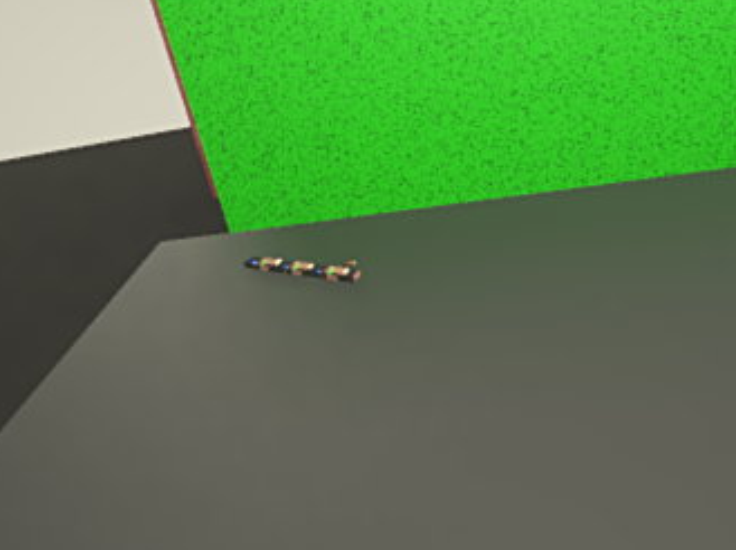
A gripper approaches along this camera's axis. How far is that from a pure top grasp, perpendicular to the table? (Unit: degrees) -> 62
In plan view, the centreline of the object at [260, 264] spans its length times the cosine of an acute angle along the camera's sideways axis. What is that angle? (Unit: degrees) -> 31
